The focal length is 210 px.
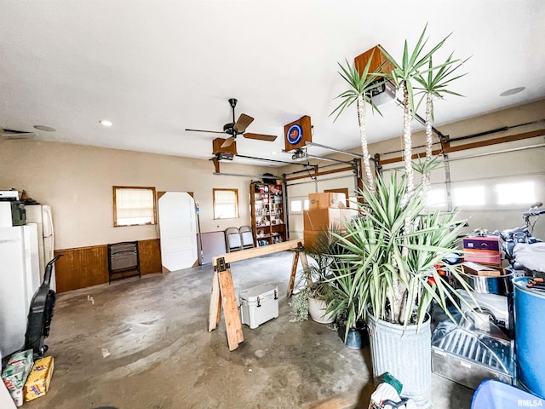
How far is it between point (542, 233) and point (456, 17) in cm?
423

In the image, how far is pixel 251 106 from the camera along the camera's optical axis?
10.9 feet

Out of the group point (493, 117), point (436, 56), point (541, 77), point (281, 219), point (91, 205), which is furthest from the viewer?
point (281, 219)

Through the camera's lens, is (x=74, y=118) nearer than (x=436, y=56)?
No

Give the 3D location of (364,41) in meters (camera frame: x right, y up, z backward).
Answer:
(0.93, 1.64, -2.09)

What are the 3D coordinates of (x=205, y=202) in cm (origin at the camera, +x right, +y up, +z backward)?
(-218, 7, -678)

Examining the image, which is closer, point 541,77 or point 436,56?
point 436,56

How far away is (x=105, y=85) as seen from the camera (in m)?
2.65

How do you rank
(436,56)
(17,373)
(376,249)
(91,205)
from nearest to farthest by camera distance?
(376,249) → (17,373) → (436,56) → (91,205)

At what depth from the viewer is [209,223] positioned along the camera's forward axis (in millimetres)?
6820

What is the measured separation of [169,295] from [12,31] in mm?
4035

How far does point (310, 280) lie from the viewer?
3047 millimetres

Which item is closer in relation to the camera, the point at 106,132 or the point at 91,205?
the point at 106,132

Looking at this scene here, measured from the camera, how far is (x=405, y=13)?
179 centimetres

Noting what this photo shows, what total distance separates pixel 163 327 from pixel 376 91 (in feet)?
12.8

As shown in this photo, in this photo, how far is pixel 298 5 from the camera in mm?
1683

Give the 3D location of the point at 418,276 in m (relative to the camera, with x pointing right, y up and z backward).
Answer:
(1.03, -0.51, -1.47)

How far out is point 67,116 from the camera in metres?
3.43

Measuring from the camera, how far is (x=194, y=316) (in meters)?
3.18

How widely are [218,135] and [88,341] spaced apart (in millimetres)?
3998

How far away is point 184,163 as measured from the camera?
6.36m

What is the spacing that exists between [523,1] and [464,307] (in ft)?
9.42

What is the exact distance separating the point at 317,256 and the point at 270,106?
2.42 meters
